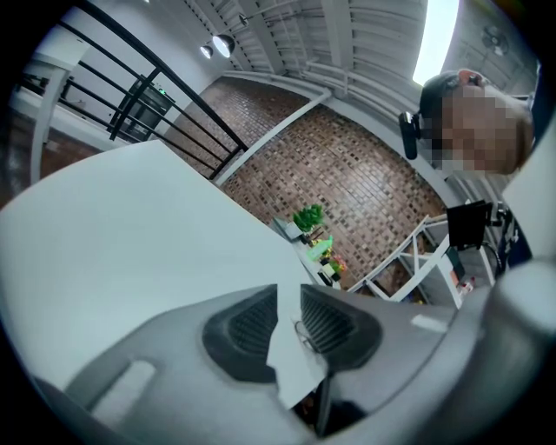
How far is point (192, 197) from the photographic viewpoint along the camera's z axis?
274 millimetres

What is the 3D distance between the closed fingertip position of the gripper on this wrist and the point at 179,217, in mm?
224

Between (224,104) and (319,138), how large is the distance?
2.609 m

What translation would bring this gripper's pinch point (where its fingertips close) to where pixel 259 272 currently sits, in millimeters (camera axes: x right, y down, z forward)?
(-65, 74, 198)

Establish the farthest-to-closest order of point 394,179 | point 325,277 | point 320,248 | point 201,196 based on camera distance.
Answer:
point 394,179, point 320,248, point 325,277, point 201,196

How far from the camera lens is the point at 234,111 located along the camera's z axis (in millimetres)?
2142

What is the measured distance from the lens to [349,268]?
1186 millimetres

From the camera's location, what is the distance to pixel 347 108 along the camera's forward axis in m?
1.413

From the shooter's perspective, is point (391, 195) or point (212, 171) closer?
point (391, 195)

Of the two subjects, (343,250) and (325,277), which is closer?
(325,277)

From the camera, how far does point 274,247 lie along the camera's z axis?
1.690 ft

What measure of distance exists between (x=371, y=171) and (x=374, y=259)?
94.7cm

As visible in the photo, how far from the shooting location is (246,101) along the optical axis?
2.102m

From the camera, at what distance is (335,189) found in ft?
4.437

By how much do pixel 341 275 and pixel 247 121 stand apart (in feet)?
8.982

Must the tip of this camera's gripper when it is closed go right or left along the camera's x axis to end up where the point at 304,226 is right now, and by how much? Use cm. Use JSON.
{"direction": "right", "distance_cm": 12.7}

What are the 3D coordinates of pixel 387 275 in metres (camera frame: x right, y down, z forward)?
(1.056, 0.552, 1.045)

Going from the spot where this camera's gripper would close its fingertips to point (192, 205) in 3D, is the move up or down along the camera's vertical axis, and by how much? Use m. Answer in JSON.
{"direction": "up", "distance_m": 0.088}

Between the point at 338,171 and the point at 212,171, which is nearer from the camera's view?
the point at 338,171

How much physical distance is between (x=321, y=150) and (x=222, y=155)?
5.193 feet

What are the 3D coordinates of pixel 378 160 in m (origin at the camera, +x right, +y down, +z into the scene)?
(1.104, -0.698, 1.232)

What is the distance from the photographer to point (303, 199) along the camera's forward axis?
4.753 ft

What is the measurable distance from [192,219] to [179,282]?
137mm

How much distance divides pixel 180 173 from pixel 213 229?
18.6 cm

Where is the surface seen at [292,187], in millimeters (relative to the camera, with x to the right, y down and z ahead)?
(118, -396, 1509)

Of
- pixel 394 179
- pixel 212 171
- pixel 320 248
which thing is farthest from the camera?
pixel 212 171

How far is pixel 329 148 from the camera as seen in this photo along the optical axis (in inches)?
56.51
